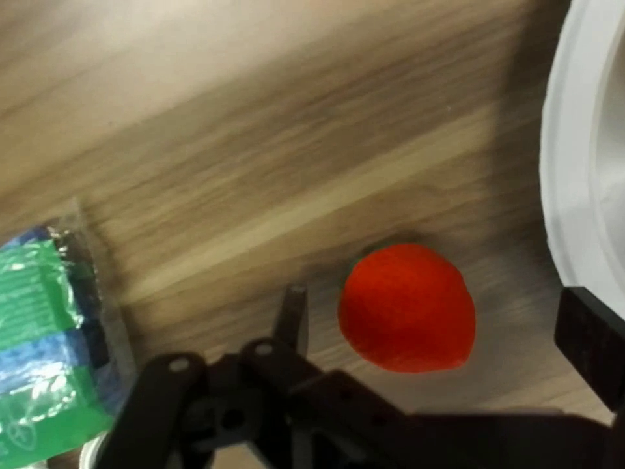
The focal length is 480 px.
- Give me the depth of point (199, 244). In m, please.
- 0.177 meters
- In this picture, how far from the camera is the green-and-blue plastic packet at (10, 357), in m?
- 0.156 meters
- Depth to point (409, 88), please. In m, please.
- 0.155 meters
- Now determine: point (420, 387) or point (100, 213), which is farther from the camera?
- point (420, 387)
